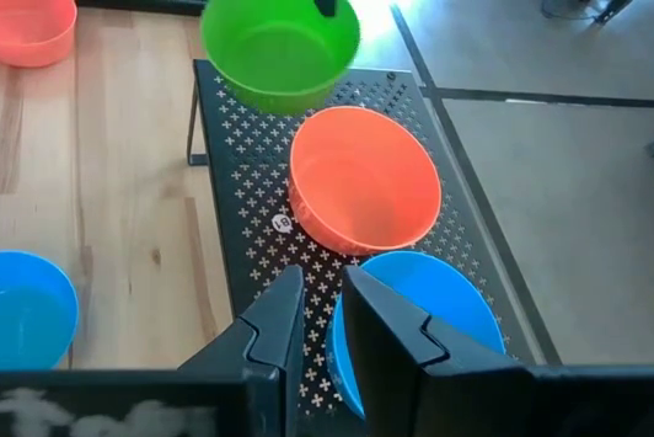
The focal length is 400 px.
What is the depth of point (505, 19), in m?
2.787
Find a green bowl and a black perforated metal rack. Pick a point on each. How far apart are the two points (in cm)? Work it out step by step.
Green bowl: pixel (279, 48), depth ~ 31.7 cm
Black perforated metal rack: pixel (266, 244), depth ~ 29.4 cm
Gap across the image ~ 15.4 cm
Depth gap = 31.7 - 29.4 = 2.3 cm
Distance = sqrt(gap across the image**2 + depth gap**2) = sqrt(15.4**2 + 2.3**2) = 15.6 cm
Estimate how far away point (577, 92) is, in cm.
262.9
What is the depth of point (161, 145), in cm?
47.9
